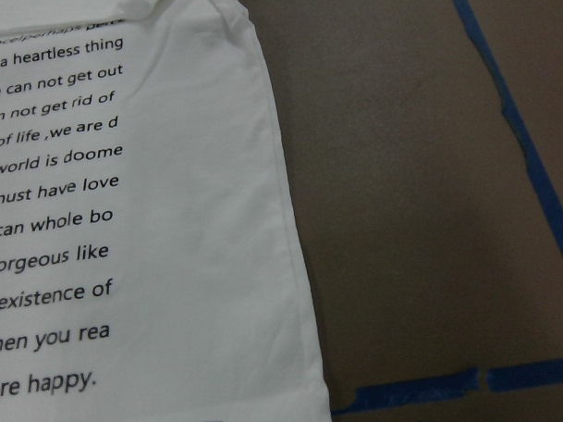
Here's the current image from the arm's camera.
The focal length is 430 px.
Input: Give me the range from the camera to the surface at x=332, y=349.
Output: Roughly 0.21 metres.
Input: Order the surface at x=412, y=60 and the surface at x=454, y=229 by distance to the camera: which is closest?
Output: The surface at x=454, y=229.
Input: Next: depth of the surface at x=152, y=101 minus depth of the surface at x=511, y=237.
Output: Roughly 0.06 metres.
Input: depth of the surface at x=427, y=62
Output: Roughly 0.27 metres.
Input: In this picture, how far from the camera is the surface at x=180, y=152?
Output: Roughly 0.26 metres.
